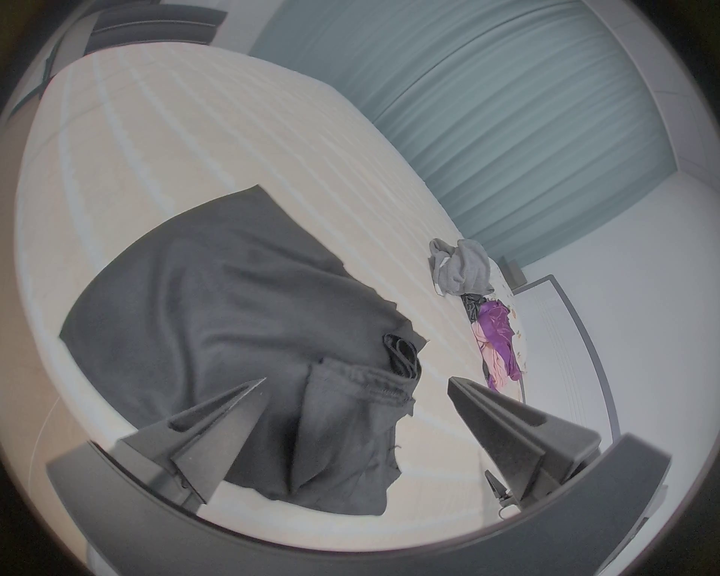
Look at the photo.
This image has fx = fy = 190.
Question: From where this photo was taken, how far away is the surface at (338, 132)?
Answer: 47.4 centimeters

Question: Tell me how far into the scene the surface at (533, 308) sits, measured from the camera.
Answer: 102.3 centimeters

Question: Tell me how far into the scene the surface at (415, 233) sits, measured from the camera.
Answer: 49.2 centimeters

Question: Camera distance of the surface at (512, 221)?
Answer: 124.8 centimeters

